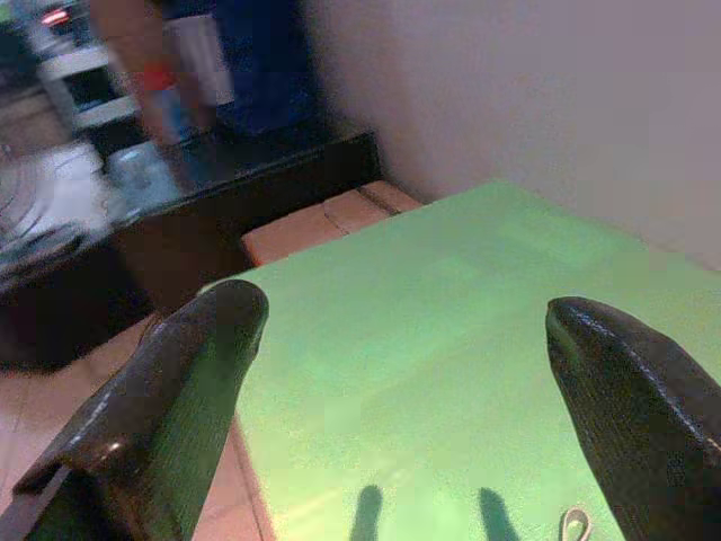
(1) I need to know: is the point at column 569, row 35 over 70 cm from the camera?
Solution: no
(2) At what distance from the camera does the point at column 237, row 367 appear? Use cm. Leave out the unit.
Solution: 8.8
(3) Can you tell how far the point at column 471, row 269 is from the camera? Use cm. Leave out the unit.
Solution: 49.7
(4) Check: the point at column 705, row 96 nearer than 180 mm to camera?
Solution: no
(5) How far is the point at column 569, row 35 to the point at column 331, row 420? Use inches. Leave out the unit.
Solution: 17.2
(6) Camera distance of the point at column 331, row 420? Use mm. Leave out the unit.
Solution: 369
